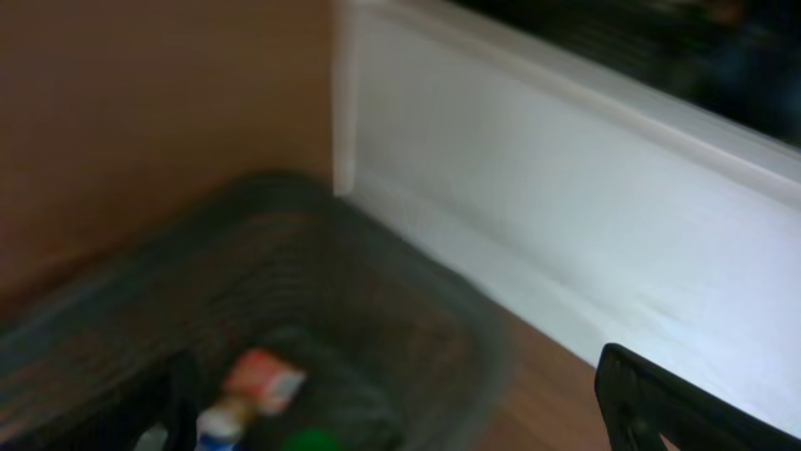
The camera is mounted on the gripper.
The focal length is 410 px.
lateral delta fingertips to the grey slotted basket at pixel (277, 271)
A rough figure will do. Left: 0.15 m.
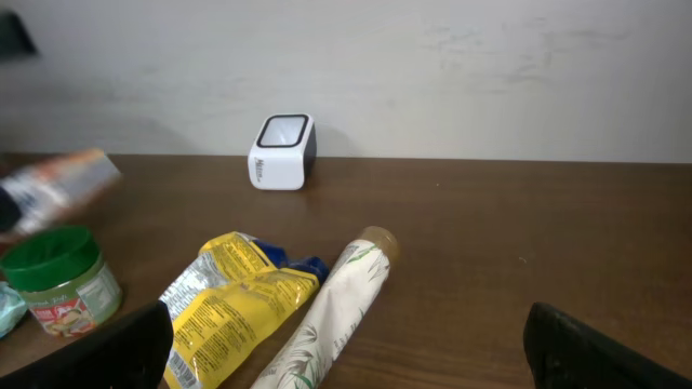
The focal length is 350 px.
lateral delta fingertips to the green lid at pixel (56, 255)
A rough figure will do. Left: 0.25 m.
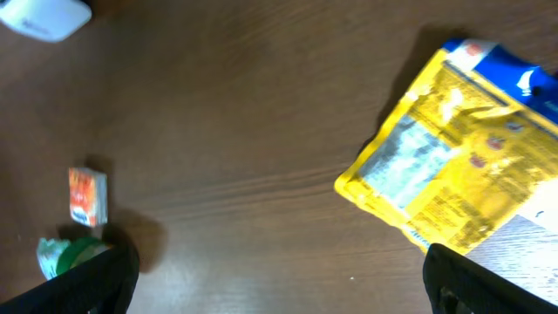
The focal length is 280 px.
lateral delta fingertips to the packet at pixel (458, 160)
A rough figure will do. Right: 0.15 m.
